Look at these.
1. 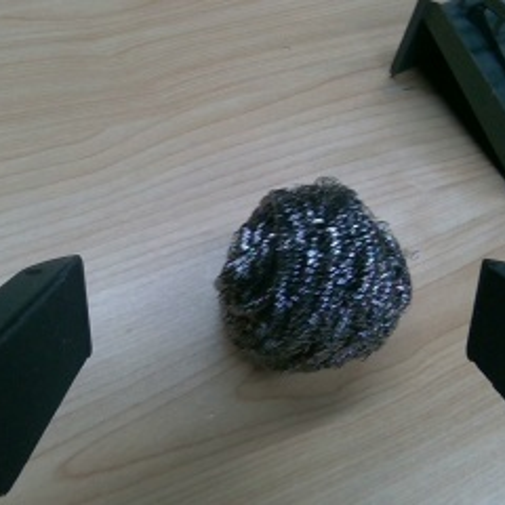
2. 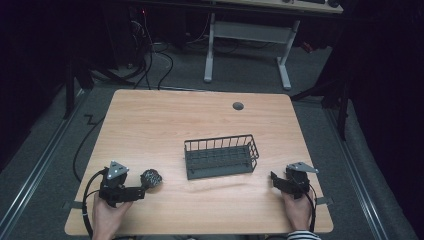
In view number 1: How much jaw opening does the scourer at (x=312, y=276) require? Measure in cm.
5.6
